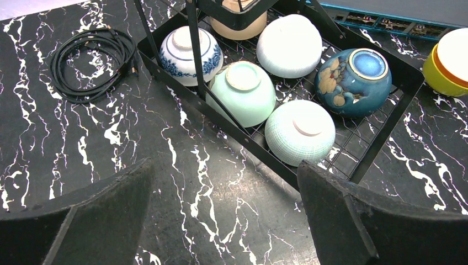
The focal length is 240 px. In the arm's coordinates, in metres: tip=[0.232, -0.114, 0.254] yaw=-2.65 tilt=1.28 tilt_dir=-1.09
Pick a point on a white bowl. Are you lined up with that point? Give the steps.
White bowl: pixel (290, 40)
Where the gripper would land if it went straight down: (223, 207)
Error right in the picture ≈ 0.105 m
Error up in the picture ≈ 0.253 m
Picture right, in the arm's axes = (cos(yaw), sin(yaw)) = (cos(-2.65), sin(-2.65)) = (-0.882, -0.472)
Picture up, in the arm's axes = (-sin(yaw), cos(yaw)) = (0.472, -0.882)
Move = error right * picture right + error up * picture up = 0.105 * (-0.882, -0.472) + 0.253 * (0.472, -0.882) = (0.027, -0.273) m
Goal = tip + move = (0.232, -0.114) + (0.027, -0.273) = (0.259, -0.387) m
Length of the move = sqrt(0.027^2 + (-0.273)^2) = 0.274 m
Lined up (within 0.02 m)? 0.274 >= 0.02, so no
